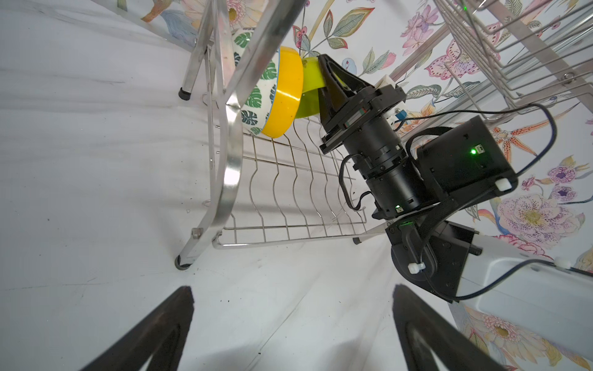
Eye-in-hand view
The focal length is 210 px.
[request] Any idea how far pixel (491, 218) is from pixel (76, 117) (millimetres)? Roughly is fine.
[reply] 826
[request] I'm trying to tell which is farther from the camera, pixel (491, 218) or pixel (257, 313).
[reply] pixel (491, 218)
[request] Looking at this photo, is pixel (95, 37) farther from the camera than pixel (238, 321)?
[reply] Yes.
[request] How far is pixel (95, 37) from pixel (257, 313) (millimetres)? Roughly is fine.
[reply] 389
